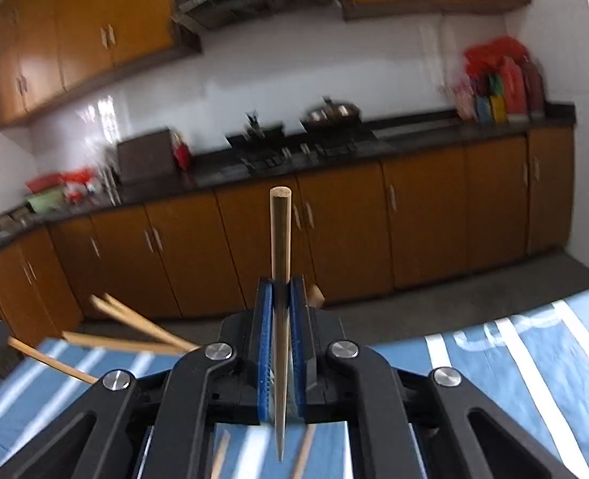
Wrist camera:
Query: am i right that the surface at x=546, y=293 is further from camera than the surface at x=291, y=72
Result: Nope
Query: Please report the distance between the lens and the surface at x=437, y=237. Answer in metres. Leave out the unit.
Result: 1.52
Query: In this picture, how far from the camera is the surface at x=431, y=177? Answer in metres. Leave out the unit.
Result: 1.40
